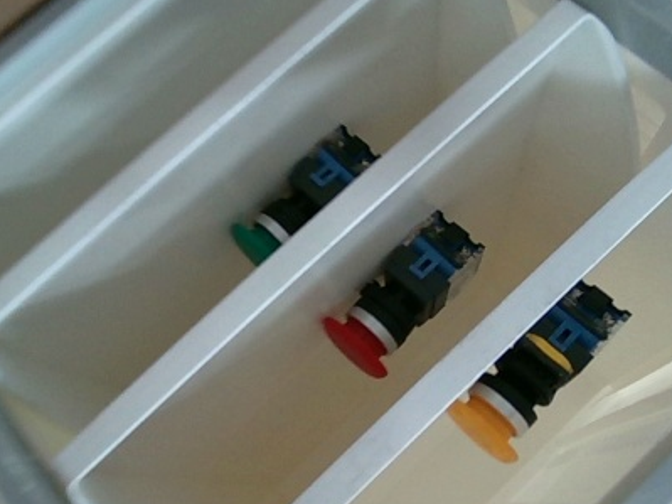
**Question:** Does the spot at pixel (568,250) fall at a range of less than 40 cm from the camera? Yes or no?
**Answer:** Yes.

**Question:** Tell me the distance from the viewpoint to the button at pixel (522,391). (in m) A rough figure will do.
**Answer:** 0.26 m.

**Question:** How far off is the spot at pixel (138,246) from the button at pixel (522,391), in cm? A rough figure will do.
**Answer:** 17 cm.

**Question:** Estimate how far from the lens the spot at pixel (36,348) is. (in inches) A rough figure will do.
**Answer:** 10 in.

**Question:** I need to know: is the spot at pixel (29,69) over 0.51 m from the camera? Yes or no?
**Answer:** No.

